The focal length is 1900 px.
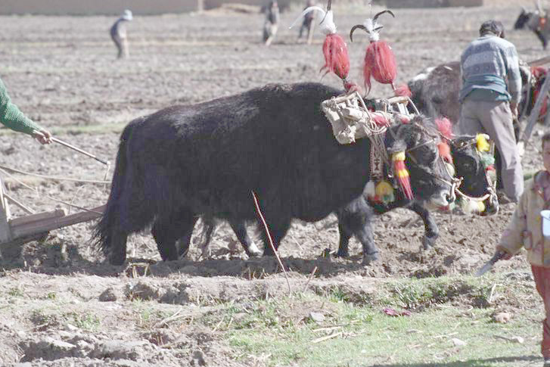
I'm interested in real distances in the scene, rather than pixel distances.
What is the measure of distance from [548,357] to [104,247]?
268 inches

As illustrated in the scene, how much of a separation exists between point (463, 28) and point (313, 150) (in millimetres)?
51926

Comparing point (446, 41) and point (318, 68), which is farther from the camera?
point (446, 41)

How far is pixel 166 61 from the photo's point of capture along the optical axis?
46.5m

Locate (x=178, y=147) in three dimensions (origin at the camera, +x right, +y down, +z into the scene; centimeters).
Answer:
(-75, -28, 1485)

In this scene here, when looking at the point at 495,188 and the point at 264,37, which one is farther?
the point at 264,37

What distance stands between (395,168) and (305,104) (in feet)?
3.96

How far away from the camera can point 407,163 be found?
47.8 ft

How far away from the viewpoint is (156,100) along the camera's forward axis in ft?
107

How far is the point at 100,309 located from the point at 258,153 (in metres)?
3.18

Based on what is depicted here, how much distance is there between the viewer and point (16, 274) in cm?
1382

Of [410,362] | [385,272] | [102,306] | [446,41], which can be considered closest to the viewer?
[410,362]

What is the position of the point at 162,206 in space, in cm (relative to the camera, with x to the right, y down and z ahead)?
(-89, 18, 1500)

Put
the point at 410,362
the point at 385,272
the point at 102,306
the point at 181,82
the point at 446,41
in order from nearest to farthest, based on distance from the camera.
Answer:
1. the point at 410,362
2. the point at 102,306
3. the point at 385,272
4. the point at 181,82
5. the point at 446,41

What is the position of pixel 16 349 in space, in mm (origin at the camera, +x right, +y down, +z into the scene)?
(-1446, 926, 10609)

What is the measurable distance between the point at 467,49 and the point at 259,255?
2.99 m

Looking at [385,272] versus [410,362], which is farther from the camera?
[385,272]

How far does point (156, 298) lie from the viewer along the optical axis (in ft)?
40.9

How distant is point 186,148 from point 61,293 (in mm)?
2611

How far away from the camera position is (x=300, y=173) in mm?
14579

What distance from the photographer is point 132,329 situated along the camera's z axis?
11353 millimetres

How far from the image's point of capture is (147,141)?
15057mm

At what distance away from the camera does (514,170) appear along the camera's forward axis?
17.3m
